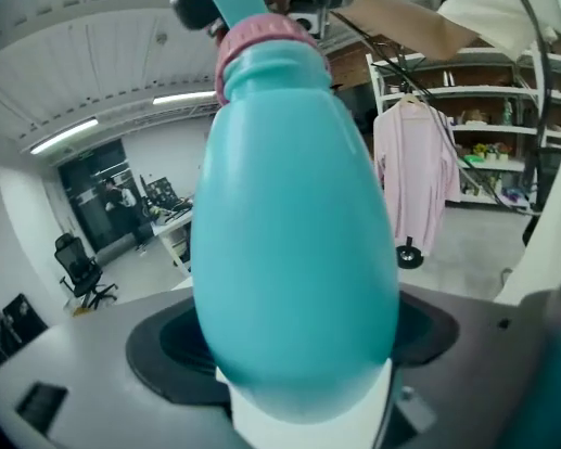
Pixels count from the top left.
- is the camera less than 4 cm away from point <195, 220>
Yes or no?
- No.
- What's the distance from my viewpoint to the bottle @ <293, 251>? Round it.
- 5 cm.
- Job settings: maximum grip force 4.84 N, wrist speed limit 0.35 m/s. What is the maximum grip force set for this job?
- The maximum grip force is set to 4.84 N.
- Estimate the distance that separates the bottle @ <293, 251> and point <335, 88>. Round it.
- 315 cm.
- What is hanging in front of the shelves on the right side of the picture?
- It's a pale pink long-sleeved garment on a hanger.
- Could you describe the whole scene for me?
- A teal bottle with a pink collar fills the middle of the view, above a grey surface with dark rounded parts. Behind it is a bright room with a white ceiling and strip lights, with a desk, an office chair and a person on the left. On the right, a pale pink garment hangs in front of white shelves holding various items.
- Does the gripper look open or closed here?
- I can't tell, because the gripper's fingers aren't clearly visible in this view.
